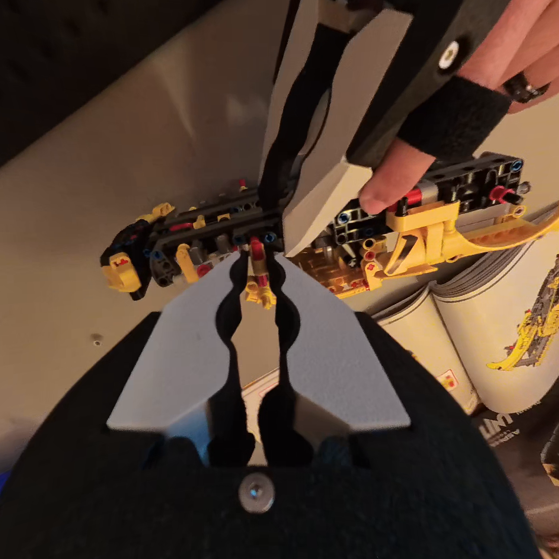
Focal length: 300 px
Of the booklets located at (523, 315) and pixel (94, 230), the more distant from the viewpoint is the booklets located at (523, 315).
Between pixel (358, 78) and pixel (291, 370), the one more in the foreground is pixel (291, 370).
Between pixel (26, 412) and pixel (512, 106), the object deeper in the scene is pixel (26, 412).
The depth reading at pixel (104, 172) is 0.225 meters.
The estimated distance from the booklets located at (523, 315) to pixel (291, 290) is 0.304 meters.
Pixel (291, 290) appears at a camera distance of 0.106 meters.
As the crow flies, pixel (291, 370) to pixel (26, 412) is 0.385 meters.
